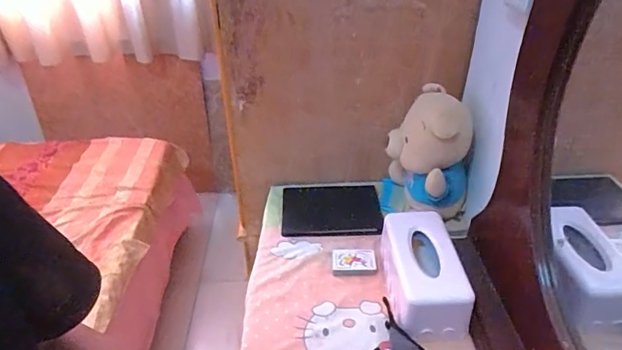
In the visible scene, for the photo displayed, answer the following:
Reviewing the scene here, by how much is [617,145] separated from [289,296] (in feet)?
3.11

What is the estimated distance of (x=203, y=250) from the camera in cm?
198.3

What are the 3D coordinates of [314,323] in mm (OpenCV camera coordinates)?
(7, 274, 833)

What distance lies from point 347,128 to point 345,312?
44.1 cm

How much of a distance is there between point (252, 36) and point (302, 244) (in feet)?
1.52

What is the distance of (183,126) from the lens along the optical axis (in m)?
2.03

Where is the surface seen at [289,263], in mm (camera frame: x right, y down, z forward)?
(-45, 188, 956)

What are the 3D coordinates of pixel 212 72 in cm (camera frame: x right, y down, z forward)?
(-41.8, -43.5, 190.7)

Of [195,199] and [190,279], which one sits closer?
[190,279]

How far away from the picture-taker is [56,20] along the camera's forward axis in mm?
1720

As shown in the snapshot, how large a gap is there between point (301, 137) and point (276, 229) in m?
0.24

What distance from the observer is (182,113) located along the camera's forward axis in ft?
6.55

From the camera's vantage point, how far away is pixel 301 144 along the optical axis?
44.65 inches

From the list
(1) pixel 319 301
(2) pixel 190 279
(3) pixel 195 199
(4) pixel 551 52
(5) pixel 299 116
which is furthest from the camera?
(3) pixel 195 199

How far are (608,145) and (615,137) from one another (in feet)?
0.11

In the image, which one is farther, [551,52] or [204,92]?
[204,92]

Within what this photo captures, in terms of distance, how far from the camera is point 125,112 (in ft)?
6.42

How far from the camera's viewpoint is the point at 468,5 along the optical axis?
35.06 inches

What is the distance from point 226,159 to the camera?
2138mm

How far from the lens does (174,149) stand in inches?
72.01

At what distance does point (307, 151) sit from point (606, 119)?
2.512ft

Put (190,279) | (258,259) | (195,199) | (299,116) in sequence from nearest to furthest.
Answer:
(258,259) → (299,116) → (190,279) → (195,199)

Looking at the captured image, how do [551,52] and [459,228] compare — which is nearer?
[551,52]
